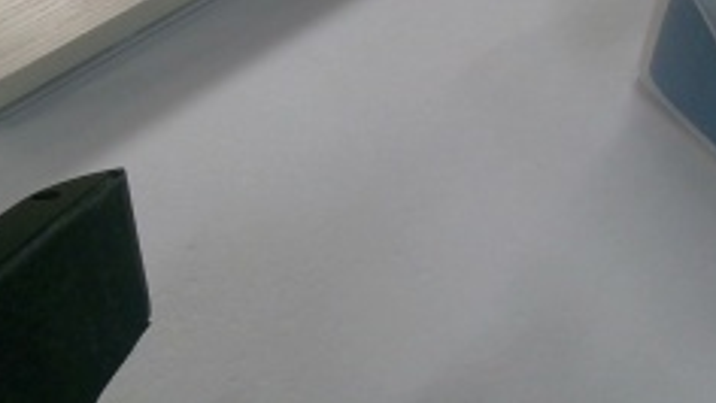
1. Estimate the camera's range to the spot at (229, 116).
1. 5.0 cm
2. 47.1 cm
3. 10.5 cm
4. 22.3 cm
4
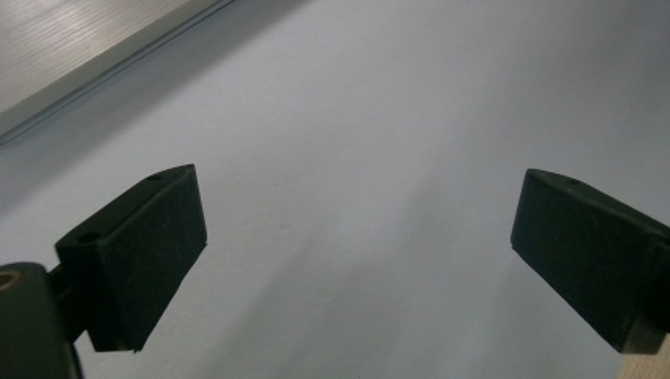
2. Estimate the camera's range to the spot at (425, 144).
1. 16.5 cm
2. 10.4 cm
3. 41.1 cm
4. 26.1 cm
1
